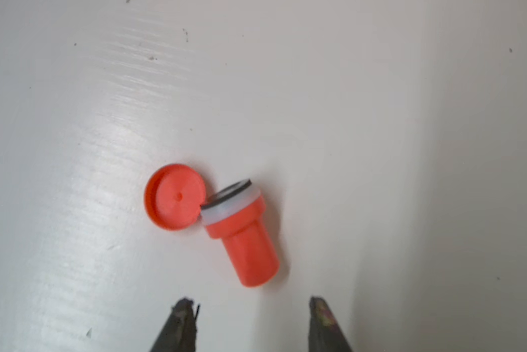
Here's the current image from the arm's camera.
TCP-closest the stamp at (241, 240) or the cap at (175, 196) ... the stamp
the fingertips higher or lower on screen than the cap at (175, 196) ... lower
